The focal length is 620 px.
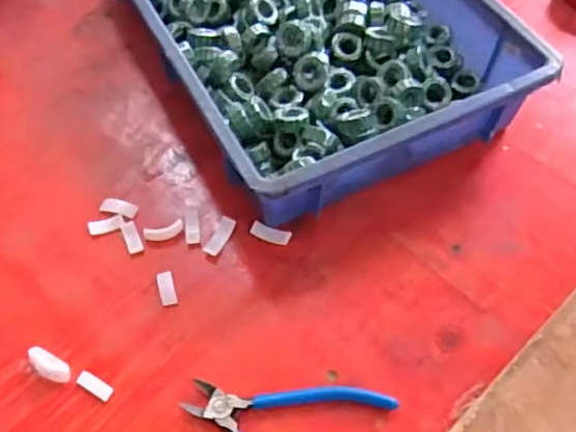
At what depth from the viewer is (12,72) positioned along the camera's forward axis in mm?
654

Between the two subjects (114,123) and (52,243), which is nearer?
(52,243)

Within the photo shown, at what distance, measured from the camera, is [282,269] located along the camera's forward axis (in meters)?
0.518

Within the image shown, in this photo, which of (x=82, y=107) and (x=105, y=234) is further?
(x=82, y=107)

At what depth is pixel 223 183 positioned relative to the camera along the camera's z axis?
1.854 ft

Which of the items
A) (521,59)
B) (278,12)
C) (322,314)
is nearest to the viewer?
(322,314)

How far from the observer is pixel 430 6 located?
25.83 inches

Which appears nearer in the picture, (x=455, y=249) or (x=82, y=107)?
(x=455, y=249)

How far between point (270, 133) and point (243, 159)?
8.5 centimetres

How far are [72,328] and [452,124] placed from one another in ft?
1.147

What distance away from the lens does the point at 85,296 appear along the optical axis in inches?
19.82

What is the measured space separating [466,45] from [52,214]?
0.422 meters

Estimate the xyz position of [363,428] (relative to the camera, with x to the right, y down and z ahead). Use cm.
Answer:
(5.4, 15.5, 44.2)

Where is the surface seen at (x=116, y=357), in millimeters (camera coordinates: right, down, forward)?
(-134, 111, 470)

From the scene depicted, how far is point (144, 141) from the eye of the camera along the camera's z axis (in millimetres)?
589

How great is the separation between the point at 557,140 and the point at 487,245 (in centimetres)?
14.4

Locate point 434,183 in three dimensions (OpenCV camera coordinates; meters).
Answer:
(0.129, -0.027, 0.567)

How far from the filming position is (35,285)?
1.675 feet

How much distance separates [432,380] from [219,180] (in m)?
0.253

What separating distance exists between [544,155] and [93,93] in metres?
0.439

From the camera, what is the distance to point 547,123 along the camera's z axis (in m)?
0.609

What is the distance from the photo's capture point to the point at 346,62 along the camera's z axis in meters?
0.605

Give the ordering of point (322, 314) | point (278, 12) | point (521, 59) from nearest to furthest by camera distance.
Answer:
point (322, 314)
point (521, 59)
point (278, 12)
